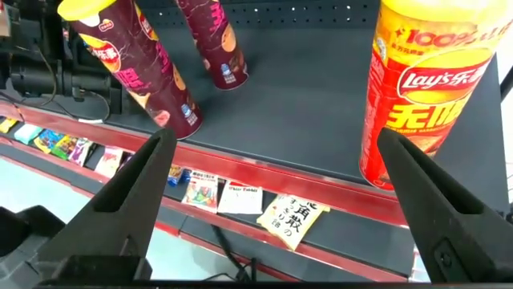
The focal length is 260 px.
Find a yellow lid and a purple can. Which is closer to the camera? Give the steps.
Yellow lid: pixel (72, 12), depth ≈ 23.6 cm
Purple can: pixel (212, 31), depth ≈ 34.9 cm
Depths: 23.6 < 34.9
Closer: yellow lid
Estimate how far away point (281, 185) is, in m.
0.343
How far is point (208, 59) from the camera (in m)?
0.386
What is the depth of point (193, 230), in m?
1.209
